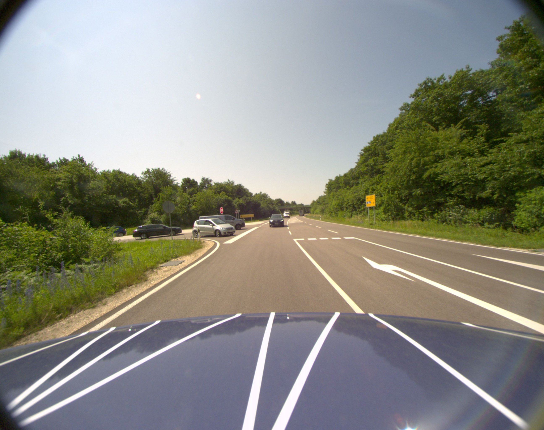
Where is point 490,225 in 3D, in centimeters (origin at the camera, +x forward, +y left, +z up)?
(1263, -1434, -57)

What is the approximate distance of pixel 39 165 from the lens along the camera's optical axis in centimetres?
3402

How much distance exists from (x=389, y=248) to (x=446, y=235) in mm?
5818

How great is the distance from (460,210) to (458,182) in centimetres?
457

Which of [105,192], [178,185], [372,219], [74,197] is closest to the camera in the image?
[372,219]

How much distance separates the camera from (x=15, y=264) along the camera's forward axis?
599cm

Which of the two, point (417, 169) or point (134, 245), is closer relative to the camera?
point (134, 245)

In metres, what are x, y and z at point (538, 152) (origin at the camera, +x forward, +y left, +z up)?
(10.10, -14.02, 3.42)

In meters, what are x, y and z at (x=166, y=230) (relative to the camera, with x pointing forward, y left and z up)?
(20.37, 11.38, -1.46)

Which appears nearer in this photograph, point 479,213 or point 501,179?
point 501,179

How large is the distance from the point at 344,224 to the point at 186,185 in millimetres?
57394

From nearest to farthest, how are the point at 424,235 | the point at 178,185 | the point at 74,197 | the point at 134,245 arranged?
the point at 424,235 → the point at 134,245 → the point at 74,197 → the point at 178,185

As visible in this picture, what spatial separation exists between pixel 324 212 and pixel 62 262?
62775mm

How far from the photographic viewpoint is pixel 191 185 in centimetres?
6475

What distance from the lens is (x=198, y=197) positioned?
1687 inches

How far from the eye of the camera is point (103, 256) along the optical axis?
827 cm

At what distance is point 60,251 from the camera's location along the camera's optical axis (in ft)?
22.7

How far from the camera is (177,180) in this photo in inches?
2148

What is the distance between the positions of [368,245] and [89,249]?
12373mm

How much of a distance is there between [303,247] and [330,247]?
1.28m

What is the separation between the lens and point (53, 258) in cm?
642

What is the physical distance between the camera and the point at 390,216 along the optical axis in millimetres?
22180

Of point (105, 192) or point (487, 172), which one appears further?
point (105, 192)
